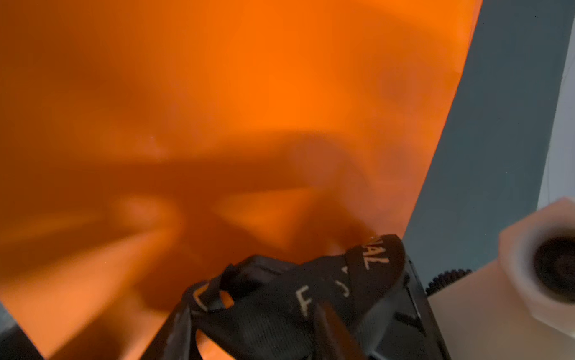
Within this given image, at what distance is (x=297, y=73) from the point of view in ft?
0.365

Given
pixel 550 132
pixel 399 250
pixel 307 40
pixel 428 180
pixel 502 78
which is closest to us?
pixel 307 40

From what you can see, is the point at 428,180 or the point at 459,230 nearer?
the point at 428,180

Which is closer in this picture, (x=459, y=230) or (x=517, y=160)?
(x=459, y=230)

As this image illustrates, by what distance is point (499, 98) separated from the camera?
1.186ft

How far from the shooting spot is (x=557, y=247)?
0.360 feet

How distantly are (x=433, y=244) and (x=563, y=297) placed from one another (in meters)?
0.232

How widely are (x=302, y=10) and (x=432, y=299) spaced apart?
13.2 centimetres

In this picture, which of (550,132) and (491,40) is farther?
(550,132)

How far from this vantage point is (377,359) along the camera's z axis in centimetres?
11.1

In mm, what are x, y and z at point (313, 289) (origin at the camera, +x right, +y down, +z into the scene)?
(9, 38, 110)

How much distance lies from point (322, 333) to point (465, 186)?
1.072 ft

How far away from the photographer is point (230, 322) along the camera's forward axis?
100 millimetres

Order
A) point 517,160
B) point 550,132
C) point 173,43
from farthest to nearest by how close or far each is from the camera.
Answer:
point 550,132
point 517,160
point 173,43

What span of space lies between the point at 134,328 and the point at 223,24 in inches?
5.18

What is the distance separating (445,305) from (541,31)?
0.439 m

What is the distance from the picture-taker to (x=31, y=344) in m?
0.111

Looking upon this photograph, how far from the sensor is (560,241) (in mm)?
110

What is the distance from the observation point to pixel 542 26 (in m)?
0.400

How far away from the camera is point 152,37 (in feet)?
0.276

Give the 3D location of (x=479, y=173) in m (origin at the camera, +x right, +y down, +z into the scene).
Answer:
(0.224, -0.008, 0.365)

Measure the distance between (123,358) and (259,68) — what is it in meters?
0.138

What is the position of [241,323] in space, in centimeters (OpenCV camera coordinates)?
(-1.7, 4.7, 10.0)
